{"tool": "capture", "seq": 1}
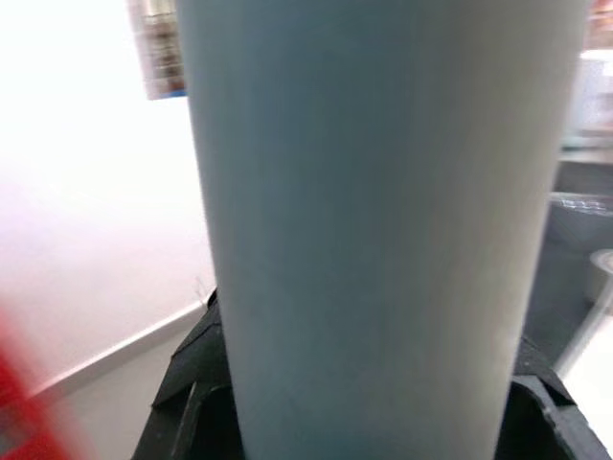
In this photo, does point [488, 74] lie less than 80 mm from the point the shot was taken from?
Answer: Yep
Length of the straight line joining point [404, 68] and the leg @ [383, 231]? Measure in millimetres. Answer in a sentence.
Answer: The 3D distance between point [404, 68] and the leg @ [383, 231] comes to 17 mm.
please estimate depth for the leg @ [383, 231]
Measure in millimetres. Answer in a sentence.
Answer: From where the picture was taken, the leg @ [383, 231] is about 43 mm away.
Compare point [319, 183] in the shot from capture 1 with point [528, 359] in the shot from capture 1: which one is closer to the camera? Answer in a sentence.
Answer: In the depth comparison of point [319, 183] in the shot from capture 1 and point [528, 359] in the shot from capture 1, the closer one is point [319, 183] in the shot from capture 1.
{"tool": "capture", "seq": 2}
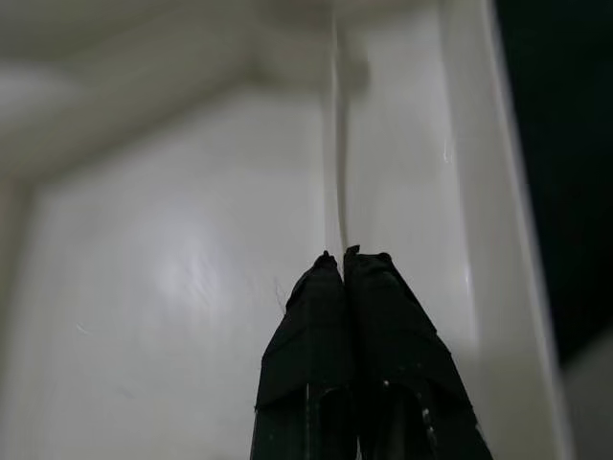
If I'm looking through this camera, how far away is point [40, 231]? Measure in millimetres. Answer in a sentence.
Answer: In this image, the depth of point [40, 231] is roughly 147 mm.
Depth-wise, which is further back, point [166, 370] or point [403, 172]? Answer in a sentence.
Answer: Between point [166, 370] and point [403, 172], the object deeper in the scene is point [403, 172].
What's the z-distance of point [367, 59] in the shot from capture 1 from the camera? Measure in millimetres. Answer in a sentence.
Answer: Along the camera's viewing axis, point [367, 59] in the shot from capture 1 is 37 mm out.
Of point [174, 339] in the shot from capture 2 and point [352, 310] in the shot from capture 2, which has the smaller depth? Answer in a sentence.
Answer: Weighing point [174, 339] in the shot from capture 2 against point [352, 310] in the shot from capture 2 for camera distance, the nearer is point [352, 310] in the shot from capture 2.
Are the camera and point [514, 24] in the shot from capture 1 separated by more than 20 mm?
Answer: Yep
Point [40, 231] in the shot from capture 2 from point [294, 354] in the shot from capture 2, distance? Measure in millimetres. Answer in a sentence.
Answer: From point [40, 231] in the shot from capture 2 to point [294, 354] in the shot from capture 2 it is 130 mm.
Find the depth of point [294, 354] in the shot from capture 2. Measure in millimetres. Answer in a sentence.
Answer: Point [294, 354] in the shot from capture 2 has a depth from the camera of 66 mm.
